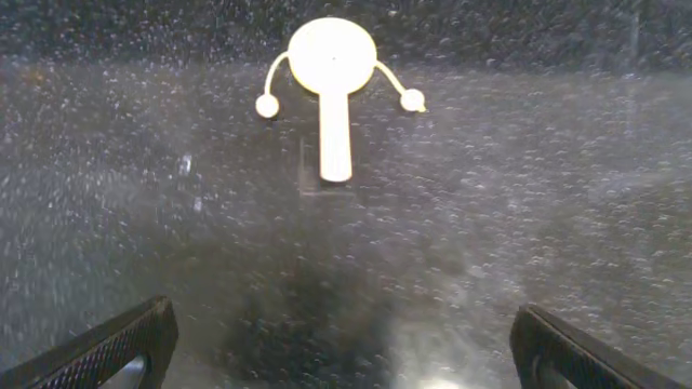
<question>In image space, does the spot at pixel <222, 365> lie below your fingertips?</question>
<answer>yes</answer>
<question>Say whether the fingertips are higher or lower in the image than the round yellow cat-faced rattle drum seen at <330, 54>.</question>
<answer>lower</answer>
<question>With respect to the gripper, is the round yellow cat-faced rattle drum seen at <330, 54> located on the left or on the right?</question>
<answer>left</answer>
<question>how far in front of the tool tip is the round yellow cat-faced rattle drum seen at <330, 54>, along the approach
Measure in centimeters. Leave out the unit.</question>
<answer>14.0</answer>
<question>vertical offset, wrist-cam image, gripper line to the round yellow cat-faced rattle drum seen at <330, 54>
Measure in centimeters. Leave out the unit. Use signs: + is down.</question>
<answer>-5.1</answer>
